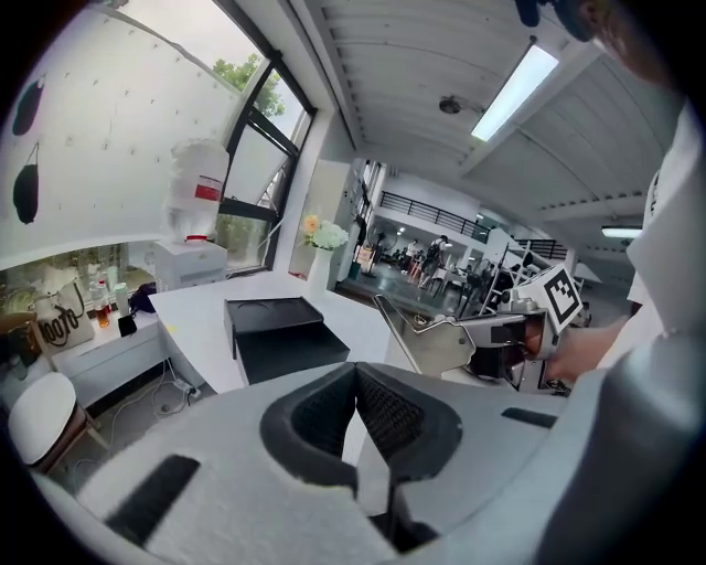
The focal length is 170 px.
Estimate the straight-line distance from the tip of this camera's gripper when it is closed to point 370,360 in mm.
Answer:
384

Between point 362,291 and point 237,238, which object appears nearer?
point 237,238

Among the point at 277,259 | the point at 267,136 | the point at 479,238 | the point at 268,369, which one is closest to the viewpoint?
the point at 268,369

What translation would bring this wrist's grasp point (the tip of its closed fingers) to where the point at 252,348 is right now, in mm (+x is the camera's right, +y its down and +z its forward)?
(-211, 83, 184)

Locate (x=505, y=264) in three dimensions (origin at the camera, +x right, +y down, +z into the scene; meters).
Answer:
(3.015, -0.328, 2.593)

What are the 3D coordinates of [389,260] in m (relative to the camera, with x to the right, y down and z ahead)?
(1.075, -0.576, 4.717)

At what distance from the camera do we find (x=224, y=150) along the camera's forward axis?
0.56 m

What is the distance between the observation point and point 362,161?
3.26 metres

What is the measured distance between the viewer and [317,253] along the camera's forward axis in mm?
689

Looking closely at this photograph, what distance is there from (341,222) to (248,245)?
3.879ft

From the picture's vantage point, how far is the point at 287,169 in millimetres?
1745

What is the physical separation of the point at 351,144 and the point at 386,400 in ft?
11.07

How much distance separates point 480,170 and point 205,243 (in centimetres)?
367.8

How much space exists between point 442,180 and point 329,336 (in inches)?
130.10

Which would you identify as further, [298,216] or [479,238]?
[479,238]

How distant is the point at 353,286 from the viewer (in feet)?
10.11

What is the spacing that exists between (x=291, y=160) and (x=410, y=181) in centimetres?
449.0

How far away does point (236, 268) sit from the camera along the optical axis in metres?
1.68

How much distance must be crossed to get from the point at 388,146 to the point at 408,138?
1.641ft

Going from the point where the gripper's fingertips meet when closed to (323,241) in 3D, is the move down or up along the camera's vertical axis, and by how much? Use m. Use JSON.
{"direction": "up", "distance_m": 0.201}

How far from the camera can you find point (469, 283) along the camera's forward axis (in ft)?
8.03

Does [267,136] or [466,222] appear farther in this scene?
[466,222]

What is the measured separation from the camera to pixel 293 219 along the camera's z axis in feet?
6.19

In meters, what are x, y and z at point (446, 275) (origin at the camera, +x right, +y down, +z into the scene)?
(2.312, -0.138, 3.804)

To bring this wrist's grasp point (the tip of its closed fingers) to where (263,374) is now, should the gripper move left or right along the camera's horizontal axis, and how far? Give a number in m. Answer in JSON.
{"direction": "left", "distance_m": 0.163}

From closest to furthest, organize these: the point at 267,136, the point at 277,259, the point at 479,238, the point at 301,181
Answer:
the point at 267,136 < the point at 301,181 < the point at 277,259 < the point at 479,238

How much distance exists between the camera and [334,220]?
1808 millimetres
